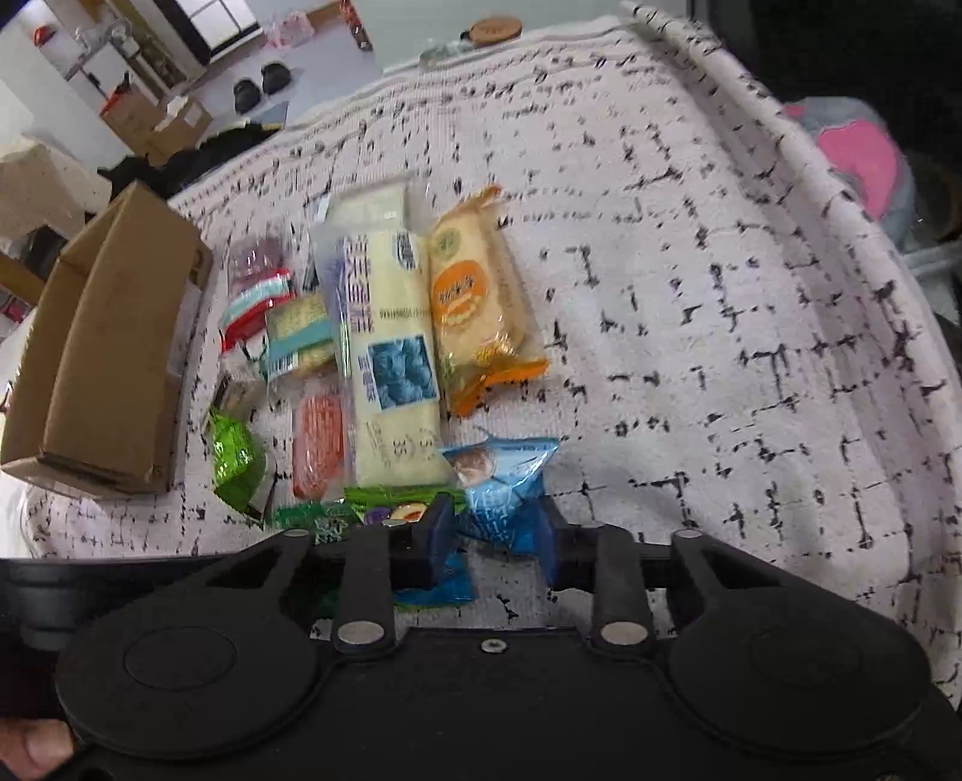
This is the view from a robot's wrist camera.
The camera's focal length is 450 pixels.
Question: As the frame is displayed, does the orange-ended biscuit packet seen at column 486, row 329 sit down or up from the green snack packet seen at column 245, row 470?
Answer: up

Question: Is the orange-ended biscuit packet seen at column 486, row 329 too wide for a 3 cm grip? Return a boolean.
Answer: true

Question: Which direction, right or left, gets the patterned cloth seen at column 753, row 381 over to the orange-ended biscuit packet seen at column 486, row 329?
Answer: left

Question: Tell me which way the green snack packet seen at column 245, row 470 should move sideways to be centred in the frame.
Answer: right

